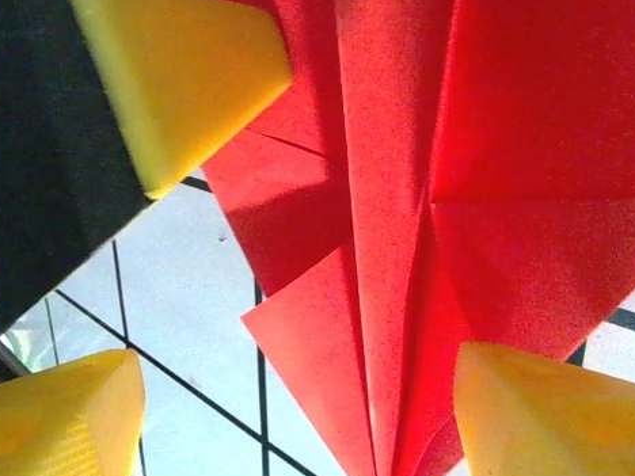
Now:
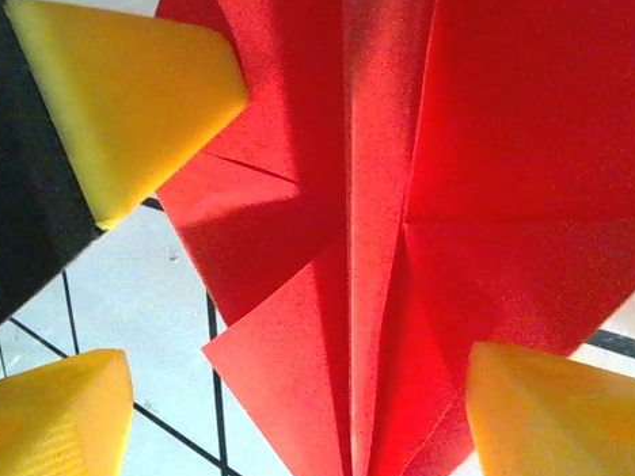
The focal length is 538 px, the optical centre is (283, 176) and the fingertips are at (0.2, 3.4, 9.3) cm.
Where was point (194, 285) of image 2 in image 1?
[242, 265]
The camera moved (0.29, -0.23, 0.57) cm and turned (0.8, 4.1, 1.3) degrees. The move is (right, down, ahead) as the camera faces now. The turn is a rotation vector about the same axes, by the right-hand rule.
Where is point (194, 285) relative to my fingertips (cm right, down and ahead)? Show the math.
Match in image 1: (242, 265)
Lens distortion: small
Corrected for the turn = (242, 265) rotated by (-0.8, -4.1, -1.3) degrees = (205, 275)
Disparity in x = 205 − 194 = 11 px
Pixels from centre = 205 − 283 = -78 px
Depth = (focal length × move right − pixels from centre × move ahead) ÷ disparity = (538 × 0.29 − (-78) × 0.57) ÷ 11 = (156.02 − (-44.46)) ÷ 11 = 200.48 ÷ 11 = 18.2 cm
Right of the camera = (x − centre x) × depth ÷ focal length = (194 − 283) × 18.2 ÷ 538 = -3.0 cm
Down from the camera = (y − centre y) × depth ÷ focal length = (285 − 176) × 18.2 ÷ 538 = 3.7 cm
From the fingertips = (right, down, depth) − fingertips = (-3.0, 3.7, 18.2) − (0.2, 3.4, 9.3) = (-3.2, 0.3, 8.9) cm
Would closing now pinch that exact spot? no
